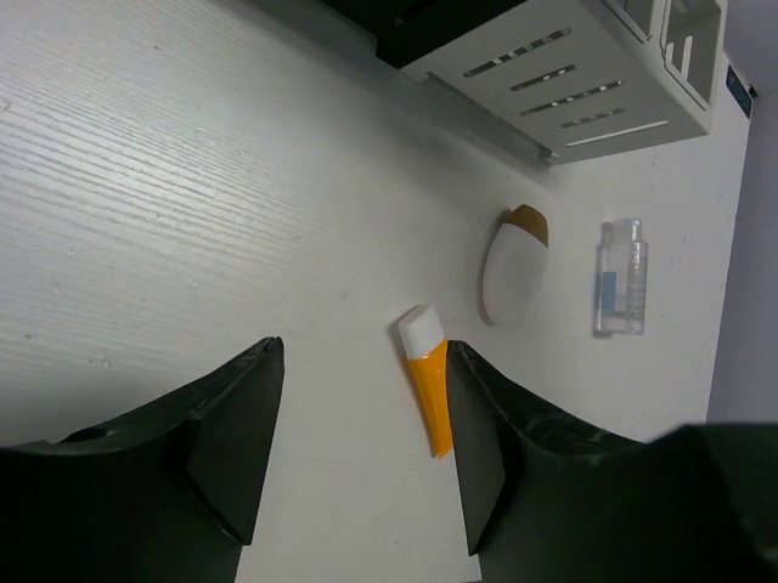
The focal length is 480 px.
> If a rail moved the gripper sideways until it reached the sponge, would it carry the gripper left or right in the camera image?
Right.
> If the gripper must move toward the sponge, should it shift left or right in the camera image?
Right.
